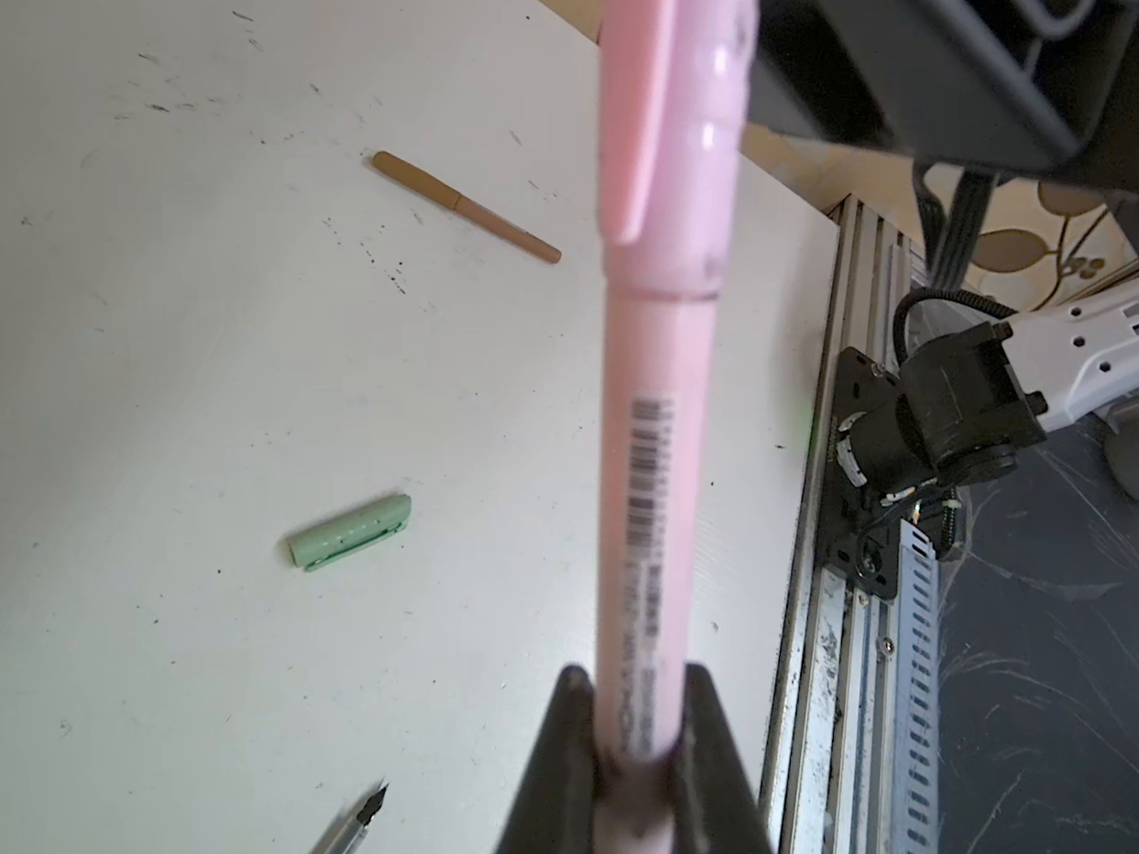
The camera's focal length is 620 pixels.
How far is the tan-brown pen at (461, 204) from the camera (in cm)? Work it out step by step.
Actual span: about 14.0 cm
Edges: (373, 155), (559, 259)
Apparent span = sqrt((559 - 373)^2 + (259 - 155)^2) = 213 px
Depth = focal length * actual span / apparent span = 620 * 14.0 / 213 = 40.8 cm
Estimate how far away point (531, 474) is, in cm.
37.2
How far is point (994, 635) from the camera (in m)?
0.49
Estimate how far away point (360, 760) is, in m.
0.28
